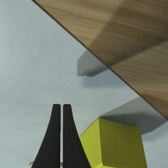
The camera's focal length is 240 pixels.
Not the pixel distance, the real one: how far is the spot at pixel (46,76) from the block at (113,145)? In millimeters, please. No need to be exact.
about 65 mm
What's the distance from my viewpoint to the spot at pixel (46,76)? In millimeters, please. No need to be exact.
about 131 mm
Could you work out the distance between the spot at pixel (112,58) and the spot at pixel (140,84)? In millimeters, please. No need to be exact.
about 28 mm
